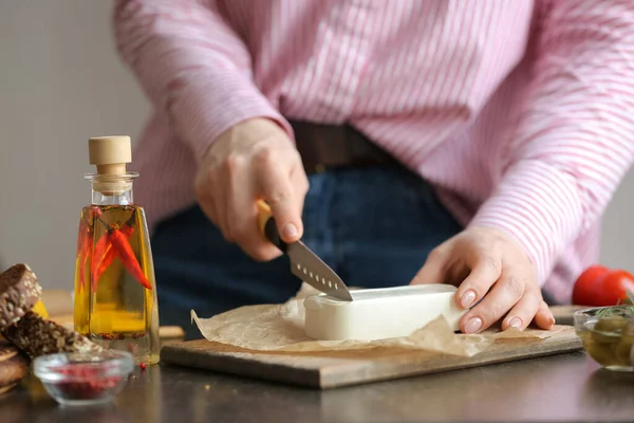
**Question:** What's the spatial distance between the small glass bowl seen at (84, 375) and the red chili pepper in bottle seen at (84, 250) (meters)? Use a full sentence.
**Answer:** The actual distance between the small glass bowl seen at (84, 375) and the red chili pepper in bottle seen at (84, 250) is close to 0.18 metres.

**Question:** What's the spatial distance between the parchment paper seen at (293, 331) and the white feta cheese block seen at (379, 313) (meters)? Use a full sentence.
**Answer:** The actual distance between the parchment paper seen at (293, 331) and the white feta cheese block seen at (379, 313) is close to 0.11 metres.

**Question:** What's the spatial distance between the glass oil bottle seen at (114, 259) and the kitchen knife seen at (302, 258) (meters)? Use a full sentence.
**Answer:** The actual distance between the glass oil bottle seen at (114, 259) and the kitchen knife seen at (302, 258) is close to 0.25 metres.

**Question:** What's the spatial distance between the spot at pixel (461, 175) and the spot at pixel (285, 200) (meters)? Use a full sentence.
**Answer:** The actual distance between the spot at pixel (461, 175) and the spot at pixel (285, 200) is close to 0.42 metres.

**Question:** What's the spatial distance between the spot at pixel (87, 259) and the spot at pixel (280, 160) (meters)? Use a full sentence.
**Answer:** The actual distance between the spot at pixel (87, 259) and the spot at pixel (280, 160) is close to 0.35 metres.

